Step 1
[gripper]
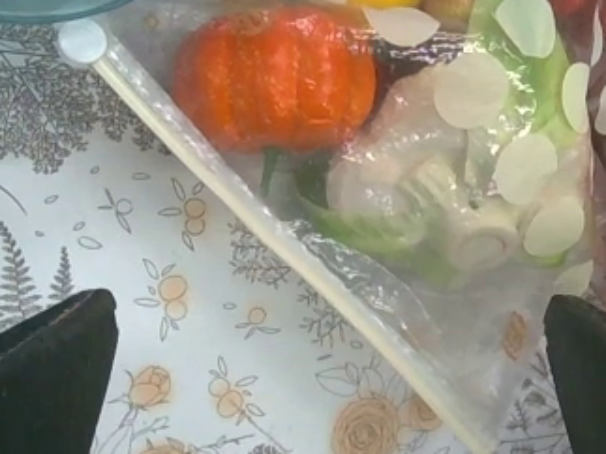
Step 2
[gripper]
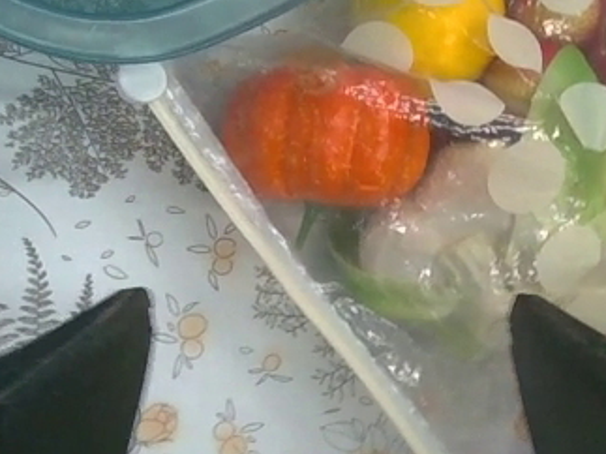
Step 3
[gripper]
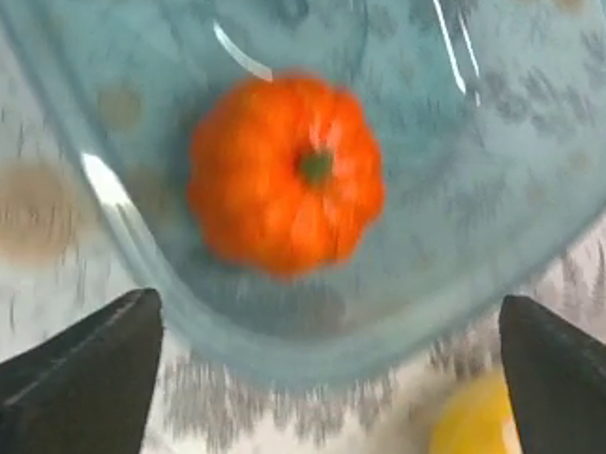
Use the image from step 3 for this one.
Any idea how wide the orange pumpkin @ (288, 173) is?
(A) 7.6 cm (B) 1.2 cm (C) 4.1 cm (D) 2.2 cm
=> (A) 7.6 cm
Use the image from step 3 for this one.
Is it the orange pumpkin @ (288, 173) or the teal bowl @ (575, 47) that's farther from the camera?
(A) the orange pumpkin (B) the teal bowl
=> (B) the teal bowl
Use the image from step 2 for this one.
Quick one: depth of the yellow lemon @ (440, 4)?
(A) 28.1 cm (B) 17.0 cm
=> (A) 28.1 cm
